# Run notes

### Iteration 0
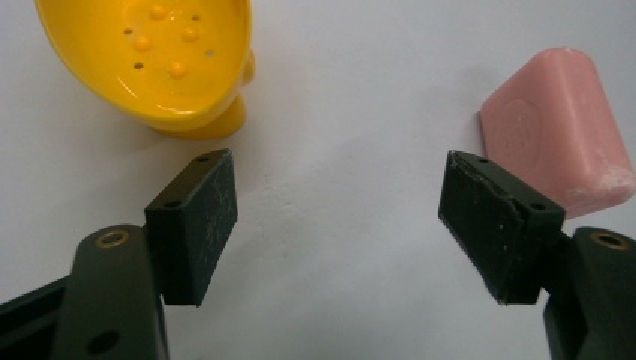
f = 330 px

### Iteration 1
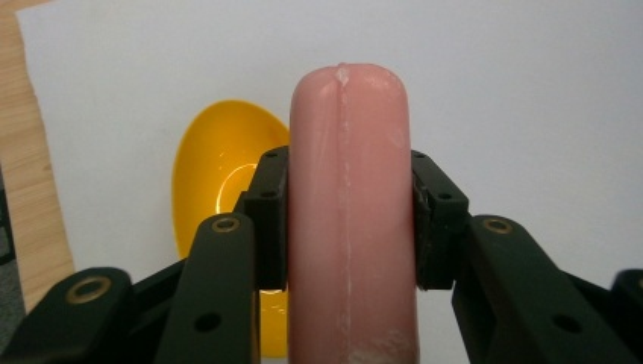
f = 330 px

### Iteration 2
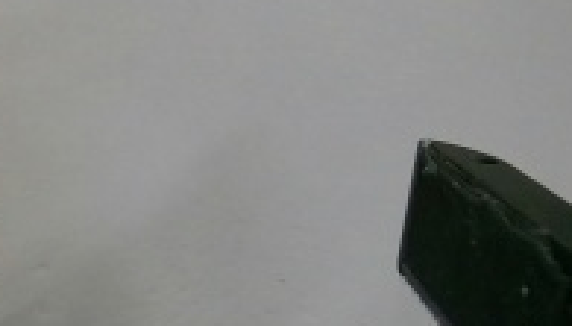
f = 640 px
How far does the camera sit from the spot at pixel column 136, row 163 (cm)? 15.6 centimetres
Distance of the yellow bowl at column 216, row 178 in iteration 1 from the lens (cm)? 18.4 centimetres
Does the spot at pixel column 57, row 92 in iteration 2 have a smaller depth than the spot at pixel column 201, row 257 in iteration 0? no
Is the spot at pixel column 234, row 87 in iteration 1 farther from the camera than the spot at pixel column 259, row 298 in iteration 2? yes
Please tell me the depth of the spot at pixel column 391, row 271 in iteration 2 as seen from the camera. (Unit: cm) 16.9 centimetres
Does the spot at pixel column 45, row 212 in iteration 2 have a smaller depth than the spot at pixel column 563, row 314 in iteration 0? no
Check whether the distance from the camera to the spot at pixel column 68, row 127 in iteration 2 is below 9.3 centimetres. no
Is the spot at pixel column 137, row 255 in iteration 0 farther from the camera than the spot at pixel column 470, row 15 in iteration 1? no
